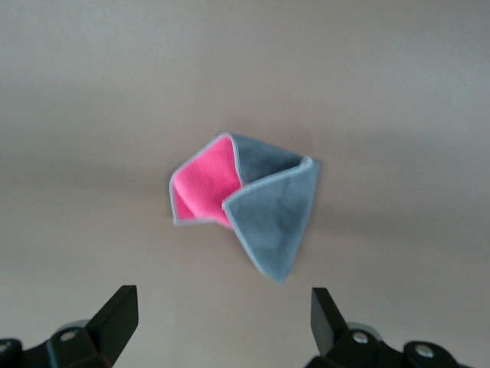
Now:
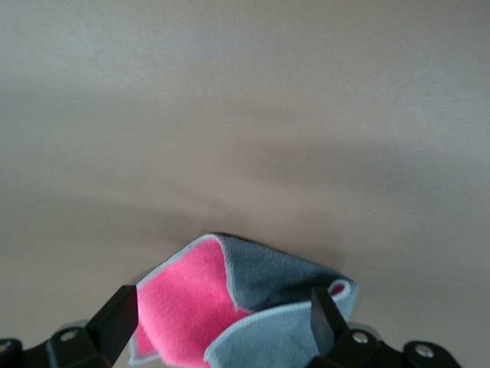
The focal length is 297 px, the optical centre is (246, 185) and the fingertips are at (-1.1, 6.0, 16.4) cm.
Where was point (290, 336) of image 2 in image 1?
[277, 200]
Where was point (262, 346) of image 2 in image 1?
[259, 206]
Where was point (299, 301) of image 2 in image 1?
[281, 171]
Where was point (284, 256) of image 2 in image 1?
[272, 147]
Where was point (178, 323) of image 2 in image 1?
[204, 193]
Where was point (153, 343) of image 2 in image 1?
[188, 206]
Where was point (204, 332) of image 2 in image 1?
[221, 198]
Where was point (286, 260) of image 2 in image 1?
[273, 149]
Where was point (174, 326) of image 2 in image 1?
[202, 194]
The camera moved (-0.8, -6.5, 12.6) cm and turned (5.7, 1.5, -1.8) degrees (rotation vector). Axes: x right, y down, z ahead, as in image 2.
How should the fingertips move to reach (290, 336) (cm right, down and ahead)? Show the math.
In image 1: (277, 200)
Lens distortion: small
With the camera's turn undone = (277, 200) rotated by (-5.7, -1.5, 1.8) degrees = (268, 231)
Shift in y = 231 − 336 = -105 px
Pixels from centre = 231 − 185 = 46 px
Depth = (focal length × move down − pixels from centre × move ahead) ÷ shift = (297 × (-6.5) − 46 × 12.6) ÷ (-105) = (-1930.5 − 579.6) ÷ (-105) = -2510.1 ÷ (-105) = 23.9 cm
Right of the camera = (x − centre x) × depth ÷ focal length = (290 − 246) × 23.9 ÷ 297 = 3.5 cm
Down from the camera = (y − centre y) × depth ÷ focal length = (336 − 185) × 23.9 ÷ 297 = 12.2 cm
Offset = (right, down, depth) − fingertips = (3.5, 12.2, 23.9) − (-1.1, 6.0, 16.4) = (4.6, 6.2, 7.5) cm
Between the fingers? no
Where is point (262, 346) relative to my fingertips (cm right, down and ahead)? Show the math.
In image 1: (259, 206)
Lens distortion: small
With the camera's turn undone = (259, 206) rotated by (-5.7, -1.5, 1.8) degrees = (250, 236)
Shift in y = 236 − 346 = -110 px
Pixels from centre = 236 − 185 = 51 px
Depth = (focal length × move down − pixels from centre × move ahead) ÷ shift = (297 × (-6.5) − 51 × 12.6) ÷ (-110) = (-1930.5 − 642.6) ÷ (-110) = -2573.1 ÷ (-110) = 23.4 cm
Right of the camera = (x − centre x) × depth ÷ focal length = (262 − 246) × 23.4 ÷ 297 = 1.3 cm
Down from the camera = (y − centre y) × depth ÷ focal length = (346 − 185) × 23.4 ÷ 297 = 12.7 cm
Offset = (right, down, depth) − fingertips = (1.3, 12.7, 23.4) − (-1.1, 6.0, 16.4) = (2.4, 6.7, 7.0) cm
Between the fingers? no
